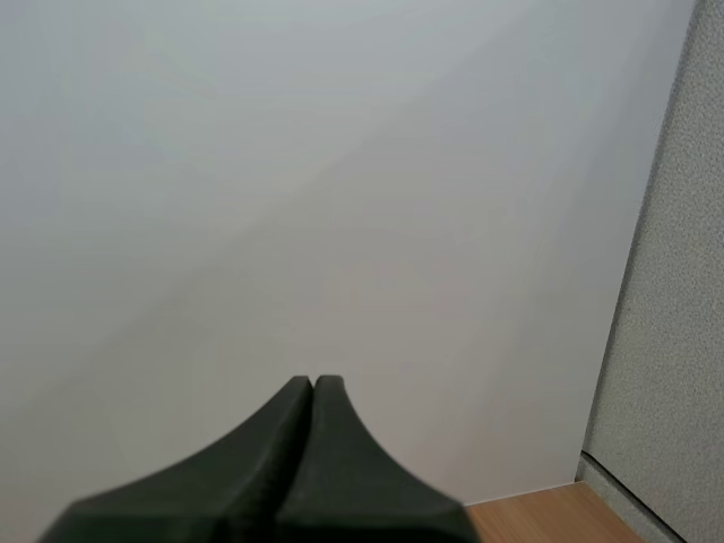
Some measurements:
farther from lens, the spot at pixel <410, 325> or the spot at pixel <466, 36>: The spot at pixel <410, 325>
measured depth of the spot at pixel <162, 397>: 38.8 centimeters
Distance (the spot at pixel <466, 36>, the spot at pixel <410, 325>): 24.7 centimeters
the spot at pixel <303, 284> camera range: 37.8 centimeters
foreground pick, the spot at pixel <587, 454> vs the spot at pixel <455, 384>: The spot at pixel <455, 384>
viewer distance to the spot at pixel <570, 518>: 50.5 centimeters
the spot at pixel <570, 518> to the spot at pixel <303, 284> straight line: 42.1 centimeters
